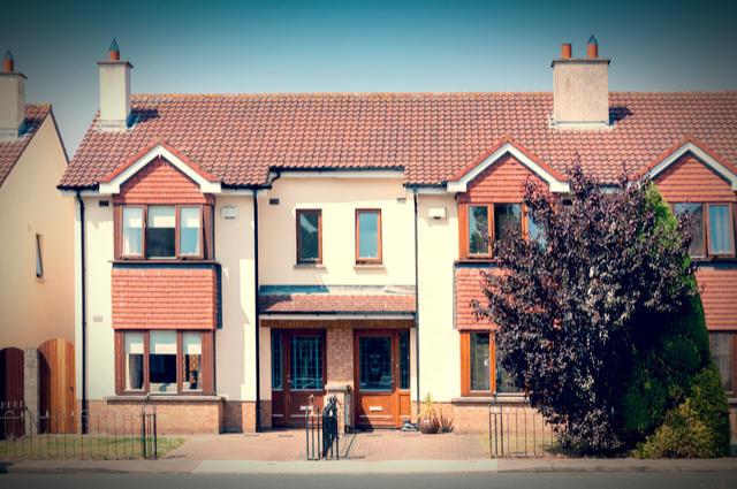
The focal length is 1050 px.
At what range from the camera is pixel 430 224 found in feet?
90.6

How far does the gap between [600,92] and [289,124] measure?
880cm

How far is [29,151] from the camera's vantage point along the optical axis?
30250mm

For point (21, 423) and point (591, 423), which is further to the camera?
point (21, 423)

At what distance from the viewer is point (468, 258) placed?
26844 millimetres

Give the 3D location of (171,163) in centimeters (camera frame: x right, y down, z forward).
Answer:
(-509, -208, 2716)

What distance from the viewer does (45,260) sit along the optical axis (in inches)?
1211

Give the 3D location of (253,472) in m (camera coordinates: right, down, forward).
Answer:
(-2.44, 4.86, 22.45)

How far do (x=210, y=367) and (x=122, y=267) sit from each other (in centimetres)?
343

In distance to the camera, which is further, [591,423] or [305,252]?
[305,252]

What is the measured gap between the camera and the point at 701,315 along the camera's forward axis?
23094 millimetres

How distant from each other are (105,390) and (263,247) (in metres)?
5.56

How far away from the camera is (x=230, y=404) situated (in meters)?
27.5

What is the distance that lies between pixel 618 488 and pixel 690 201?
30.4 ft

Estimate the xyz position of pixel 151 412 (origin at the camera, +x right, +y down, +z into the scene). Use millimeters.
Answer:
(-5556, 4303, 26953)

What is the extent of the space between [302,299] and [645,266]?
370 inches

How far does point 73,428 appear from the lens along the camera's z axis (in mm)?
27766

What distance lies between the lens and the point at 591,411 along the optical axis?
2289 cm

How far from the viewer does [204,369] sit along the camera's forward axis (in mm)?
27141

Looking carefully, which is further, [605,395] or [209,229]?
[209,229]

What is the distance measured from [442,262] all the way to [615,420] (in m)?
6.61
